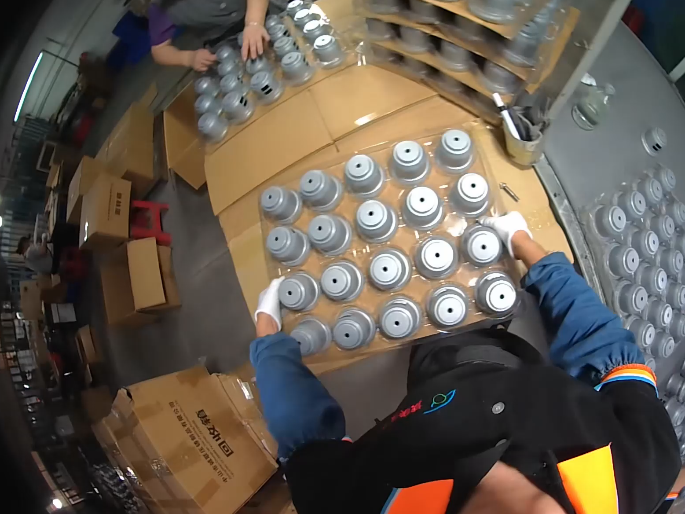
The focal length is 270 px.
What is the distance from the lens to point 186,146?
1.336 m

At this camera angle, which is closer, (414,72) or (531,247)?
(531,247)

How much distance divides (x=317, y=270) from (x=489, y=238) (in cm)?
37.9

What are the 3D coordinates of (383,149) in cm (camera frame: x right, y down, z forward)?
(9.2, -25.1, 59.2)

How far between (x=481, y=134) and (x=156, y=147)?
2.386m

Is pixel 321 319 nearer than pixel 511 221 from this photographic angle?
No

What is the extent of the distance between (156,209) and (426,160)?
6.666ft

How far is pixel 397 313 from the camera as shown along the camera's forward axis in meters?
0.504

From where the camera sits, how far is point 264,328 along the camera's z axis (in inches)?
20.46

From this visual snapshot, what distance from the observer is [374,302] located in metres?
0.595

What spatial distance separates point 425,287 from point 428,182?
230mm

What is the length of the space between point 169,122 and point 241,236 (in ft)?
4.331

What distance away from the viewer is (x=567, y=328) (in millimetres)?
276

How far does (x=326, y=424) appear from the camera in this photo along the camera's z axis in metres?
0.318

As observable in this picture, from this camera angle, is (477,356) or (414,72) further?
(414,72)

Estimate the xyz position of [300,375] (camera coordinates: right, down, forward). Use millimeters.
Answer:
(-75, 198, 423)

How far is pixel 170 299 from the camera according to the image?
65.24 inches

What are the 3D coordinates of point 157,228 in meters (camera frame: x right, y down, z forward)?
(-1.458, -0.211, 1.748)

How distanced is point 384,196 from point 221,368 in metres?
1.561

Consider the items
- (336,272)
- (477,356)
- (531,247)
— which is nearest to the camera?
(531,247)

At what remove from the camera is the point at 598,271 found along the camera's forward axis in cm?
42.6

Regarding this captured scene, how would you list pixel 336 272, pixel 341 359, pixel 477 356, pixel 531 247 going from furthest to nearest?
pixel 341 359, pixel 336 272, pixel 477 356, pixel 531 247

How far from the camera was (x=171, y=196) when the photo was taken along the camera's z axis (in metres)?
1.832
